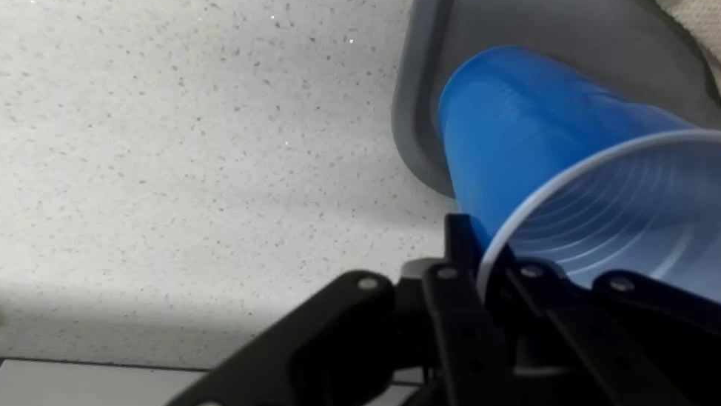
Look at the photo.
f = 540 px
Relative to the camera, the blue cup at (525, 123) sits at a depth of 6.3 inches.
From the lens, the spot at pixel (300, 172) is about 12.2 inches away.
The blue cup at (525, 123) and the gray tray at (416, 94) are 4.8 inches apart.
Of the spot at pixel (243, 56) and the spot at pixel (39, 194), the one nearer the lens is the spot at pixel (243, 56).
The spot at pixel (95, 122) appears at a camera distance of 11.4 inches.
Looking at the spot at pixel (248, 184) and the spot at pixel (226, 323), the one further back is the spot at pixel (226, 323).
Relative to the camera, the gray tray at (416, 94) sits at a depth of 10.9 inches.
